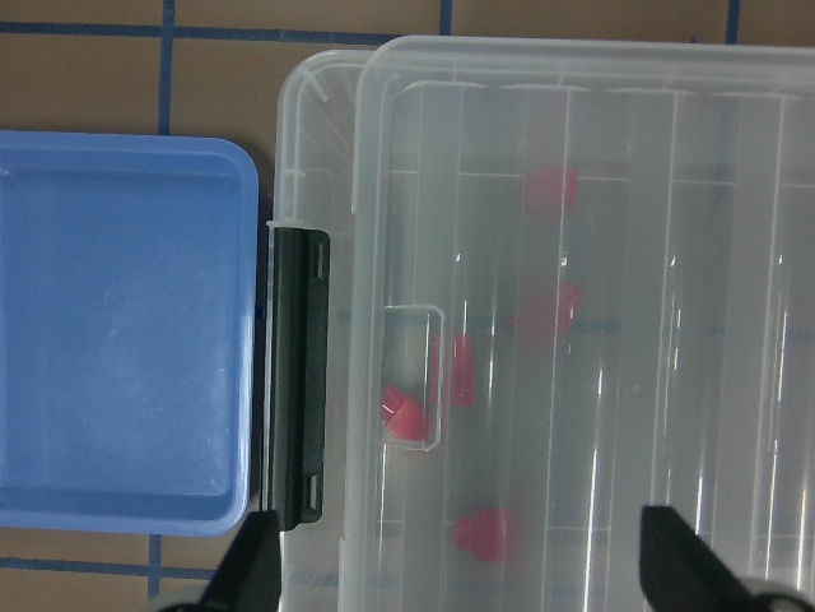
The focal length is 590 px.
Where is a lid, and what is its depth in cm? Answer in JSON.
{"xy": [129, 232], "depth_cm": 51.2}
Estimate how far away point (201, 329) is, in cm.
51.5
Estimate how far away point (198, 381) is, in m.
0.518
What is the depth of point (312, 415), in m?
0.345
